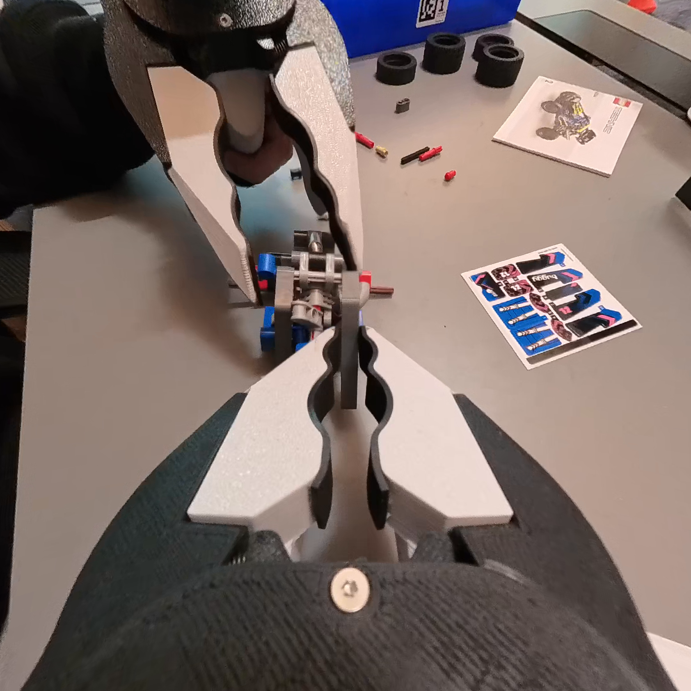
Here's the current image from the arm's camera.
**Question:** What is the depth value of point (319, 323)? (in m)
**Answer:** That's 0.155 meters.

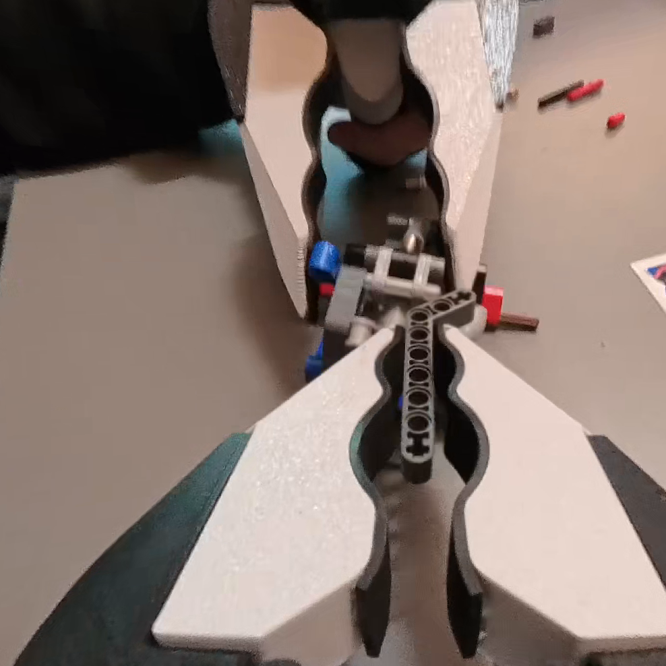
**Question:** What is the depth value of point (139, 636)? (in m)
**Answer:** That's 0.065 meters.

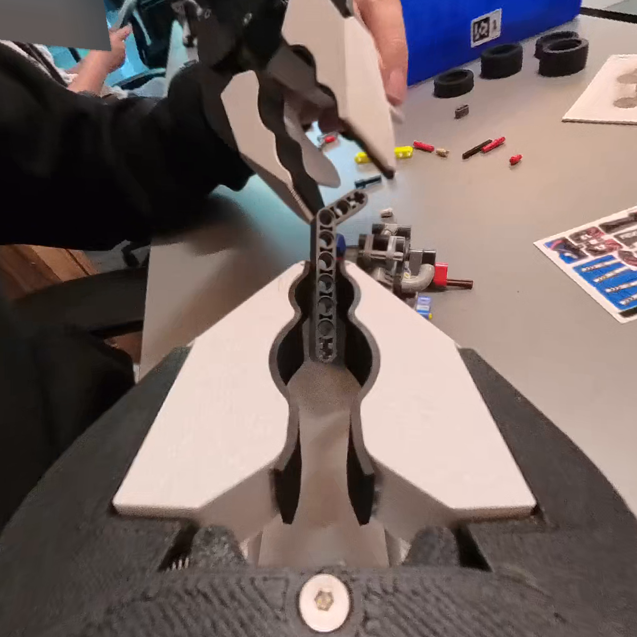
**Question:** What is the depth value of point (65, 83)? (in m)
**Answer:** That's 1.056 meters.

